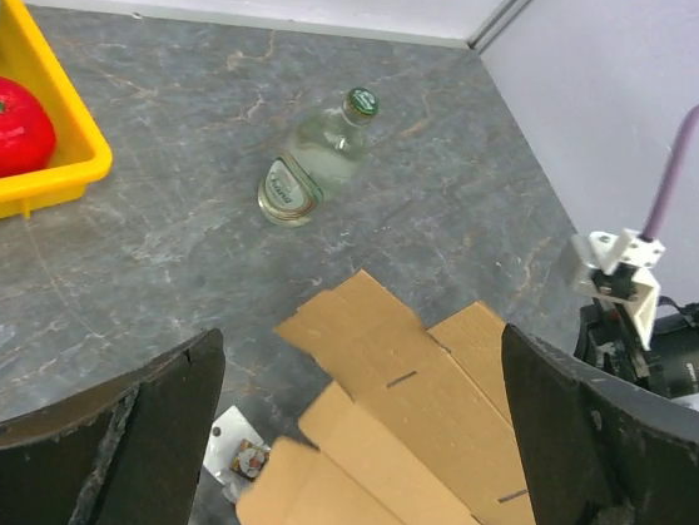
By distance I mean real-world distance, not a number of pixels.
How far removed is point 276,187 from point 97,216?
0.15 metres

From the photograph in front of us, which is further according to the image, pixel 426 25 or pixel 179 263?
pixel 426 25

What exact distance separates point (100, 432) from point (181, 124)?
465 millimetres

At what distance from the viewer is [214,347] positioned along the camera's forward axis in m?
0.14

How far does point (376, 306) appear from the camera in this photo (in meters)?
0.34

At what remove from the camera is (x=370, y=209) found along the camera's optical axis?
58.2 centimetres

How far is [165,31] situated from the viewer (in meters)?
0.54

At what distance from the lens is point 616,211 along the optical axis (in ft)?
2.59

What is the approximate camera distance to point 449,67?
80.6 centimetres

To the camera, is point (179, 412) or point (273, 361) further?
point (273, 361)

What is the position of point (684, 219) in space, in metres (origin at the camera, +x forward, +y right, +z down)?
(0.716, 0.504, -0.064)

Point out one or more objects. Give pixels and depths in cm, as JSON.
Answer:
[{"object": "cardboard", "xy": [422, 404], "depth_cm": 38.8}, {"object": "small white packet", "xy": [238, 446], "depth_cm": 39.6}]

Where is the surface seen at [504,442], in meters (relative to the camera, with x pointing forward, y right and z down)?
(0.395, 0.128, 0.149)

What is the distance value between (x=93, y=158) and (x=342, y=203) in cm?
26.5

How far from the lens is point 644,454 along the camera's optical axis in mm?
69

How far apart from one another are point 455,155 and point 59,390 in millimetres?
565

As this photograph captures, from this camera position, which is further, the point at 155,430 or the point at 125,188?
the point at 125,188

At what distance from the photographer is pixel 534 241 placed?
0.73 metres
